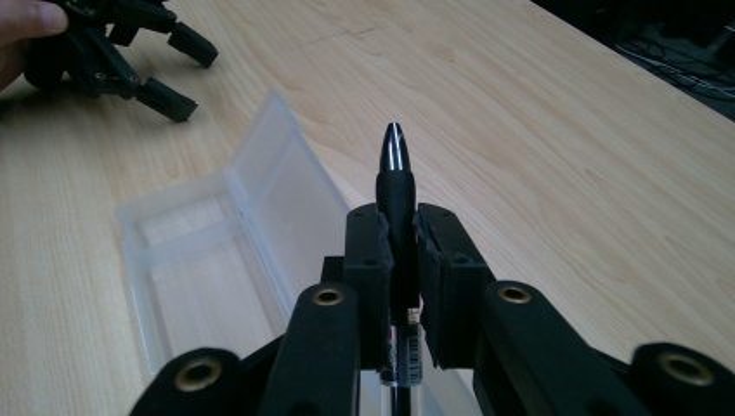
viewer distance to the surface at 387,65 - 384 mm
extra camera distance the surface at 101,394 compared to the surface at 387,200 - 92 mm
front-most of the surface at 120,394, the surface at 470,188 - The surface at 120,394
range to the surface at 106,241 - 247 mm
